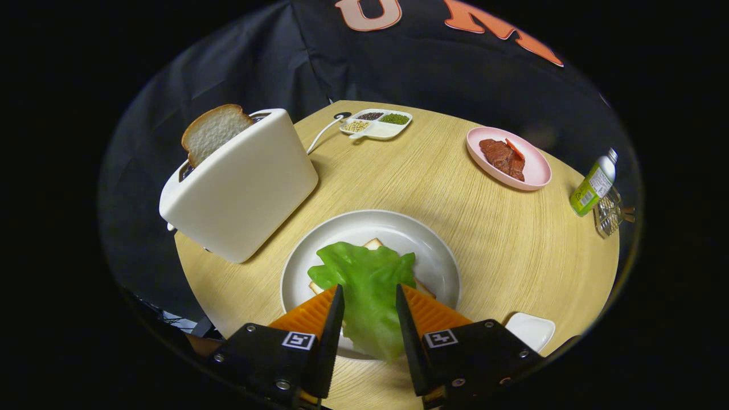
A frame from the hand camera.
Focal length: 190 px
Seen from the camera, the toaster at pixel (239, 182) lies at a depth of 0.172 meters.
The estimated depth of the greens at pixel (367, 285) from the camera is 0.153 meters.
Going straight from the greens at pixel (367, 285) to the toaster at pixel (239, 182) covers 0.185 meters.
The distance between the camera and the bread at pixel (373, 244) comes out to 0.218 meters.
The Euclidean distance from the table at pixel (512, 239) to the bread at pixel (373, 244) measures 0.204 meters.
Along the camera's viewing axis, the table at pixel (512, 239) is 0.210 meters out.
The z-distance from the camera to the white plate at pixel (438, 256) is 0.203 meters.
